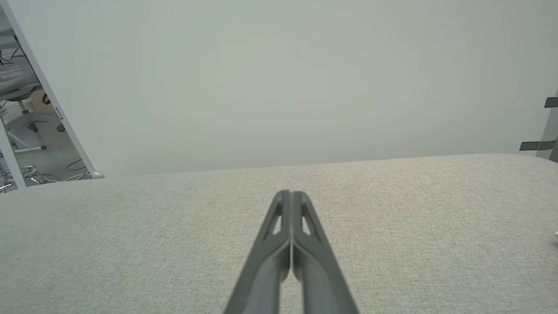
Say the depth of point (17, 94).
Approx. 2234 mm.
Can you estimate how far point (17, 94) is from point (303, 121)?
Approx. 2756 mm.
Need depth of point (519, 107) from the camera.
Approx. 540 mm.
